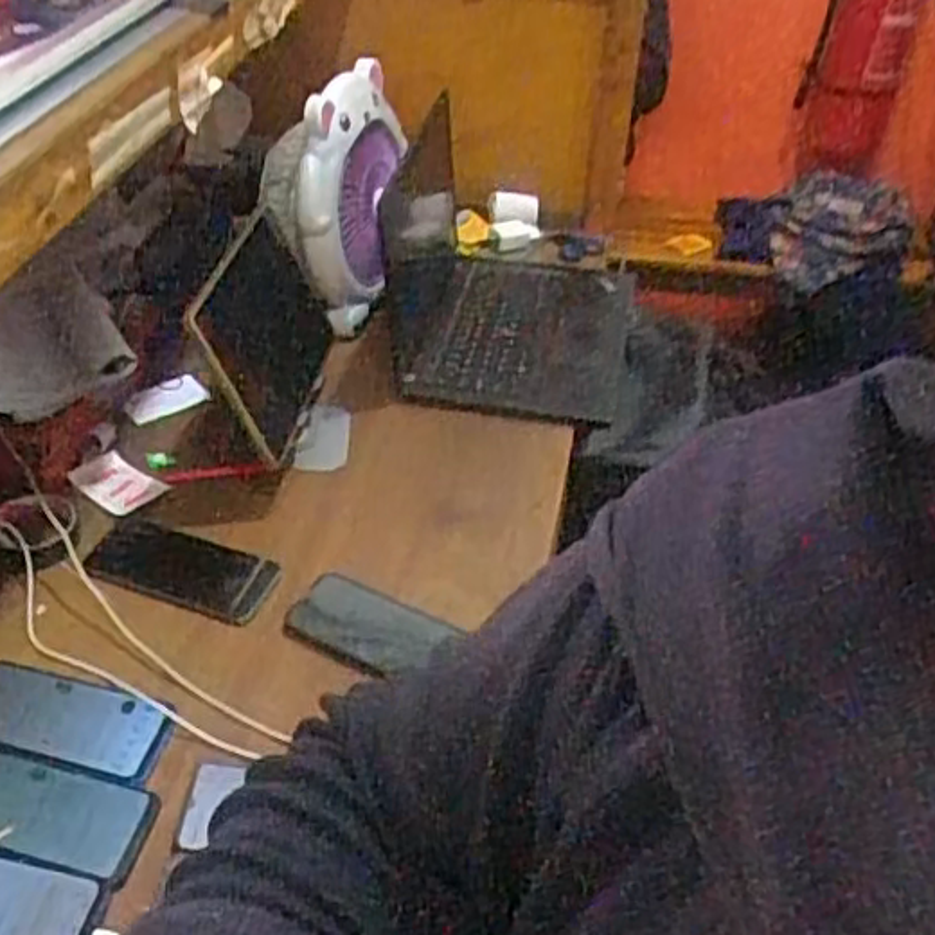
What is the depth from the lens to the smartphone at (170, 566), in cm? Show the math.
Opposite edges: (100, 541), (266, 598)
Physical size parallel to the image plane ≈ 15.4 cm
Size in the image = sqrt((266 - 100)^2 + (598 - 541)^2) = 176 px
Focal length ≈ 1080 px
Distance from the camera = focal length * physical size / size in the image = 1080 * 15.4 / 176 = 94.5 cm
